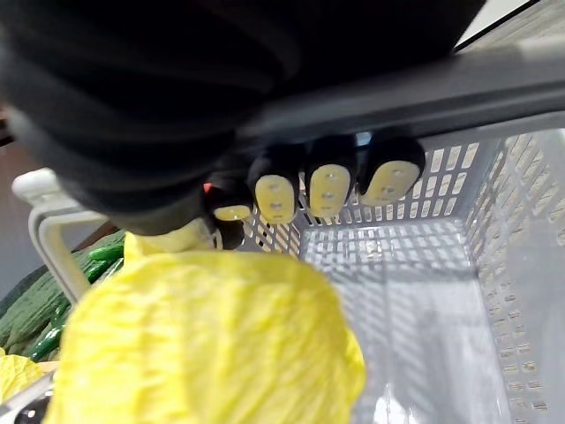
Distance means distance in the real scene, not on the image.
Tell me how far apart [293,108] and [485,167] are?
0.852ft

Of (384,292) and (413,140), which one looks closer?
(413,140)

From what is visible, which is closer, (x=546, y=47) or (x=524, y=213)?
(x=546, y=47)

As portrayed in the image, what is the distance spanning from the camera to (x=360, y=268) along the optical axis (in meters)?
0.347

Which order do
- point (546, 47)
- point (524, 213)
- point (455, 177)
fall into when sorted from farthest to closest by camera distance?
point (455, 177)
point (524, 213)
point (546, 47)

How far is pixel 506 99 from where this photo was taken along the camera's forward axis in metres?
0.067

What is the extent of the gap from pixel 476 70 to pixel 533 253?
0.160 m

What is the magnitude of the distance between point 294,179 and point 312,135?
14mm

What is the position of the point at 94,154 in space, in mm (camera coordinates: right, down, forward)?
(-33, -13, 49)

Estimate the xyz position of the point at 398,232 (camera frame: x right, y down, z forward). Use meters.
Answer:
(0.160, 0.013, 0.351)

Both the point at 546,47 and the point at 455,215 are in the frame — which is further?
the point at 455,215

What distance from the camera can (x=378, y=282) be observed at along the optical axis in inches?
13.01

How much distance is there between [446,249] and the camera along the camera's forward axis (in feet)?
1.042

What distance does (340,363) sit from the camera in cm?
9.2

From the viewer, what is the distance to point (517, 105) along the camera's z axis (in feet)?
0.227

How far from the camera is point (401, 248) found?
34.0 cm

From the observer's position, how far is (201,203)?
0.254 ft

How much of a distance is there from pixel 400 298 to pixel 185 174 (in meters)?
0.317

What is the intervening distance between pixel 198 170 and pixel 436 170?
296mm

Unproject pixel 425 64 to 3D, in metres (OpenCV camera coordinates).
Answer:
(0.038, -0.040, 0.067)

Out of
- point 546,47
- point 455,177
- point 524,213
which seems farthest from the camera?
point 455,177

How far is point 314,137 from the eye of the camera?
7.7 centimetres

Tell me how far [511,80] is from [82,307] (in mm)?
131
